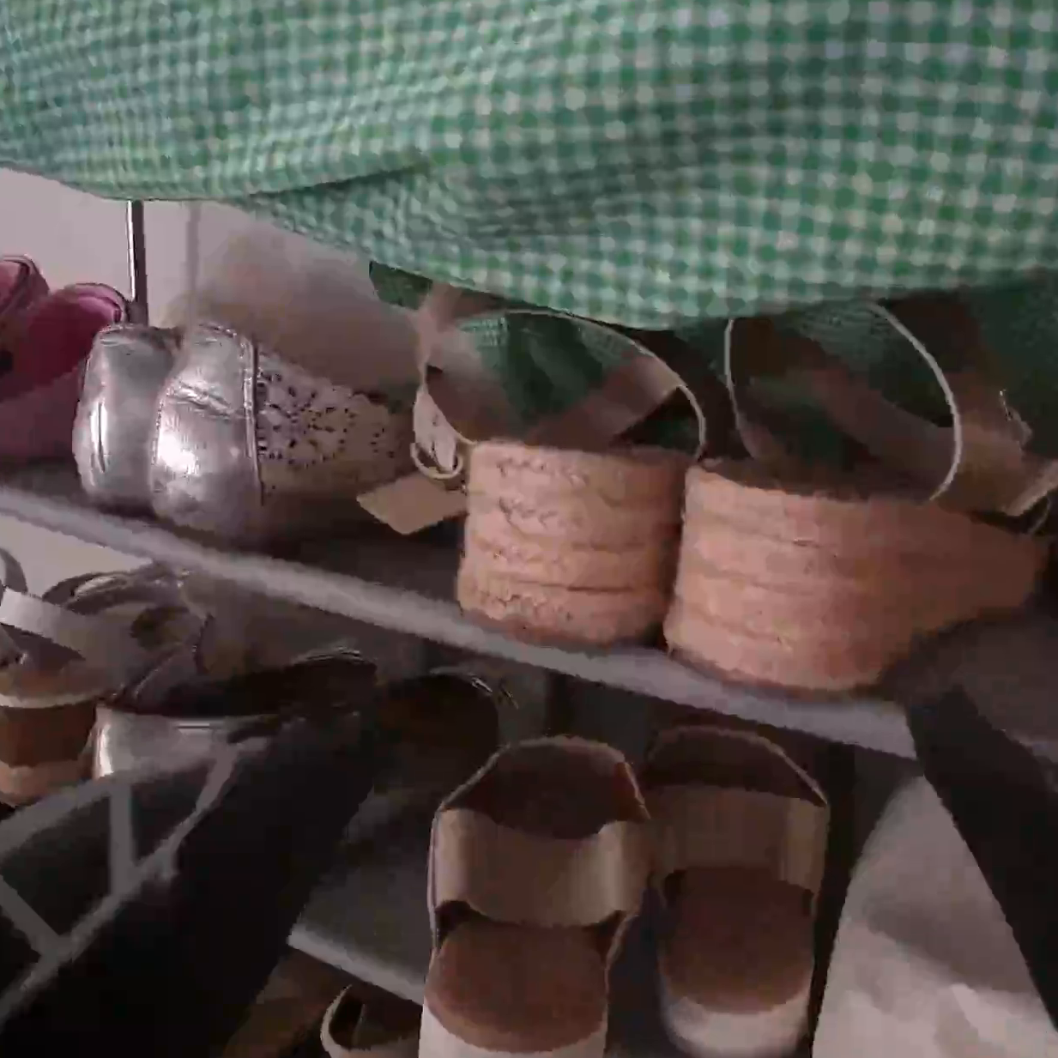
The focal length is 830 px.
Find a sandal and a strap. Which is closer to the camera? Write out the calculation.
Sandal: pixel (536, 863), depth ~ 31.1 cm
Strap: pixel (704, 821), depth ~ 36.1 cm
Compare the depths: 31.1 < 36.1
Closer to the camera: sandal
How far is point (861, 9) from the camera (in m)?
0.13
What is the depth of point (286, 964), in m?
0.42
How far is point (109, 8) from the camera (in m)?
0.19
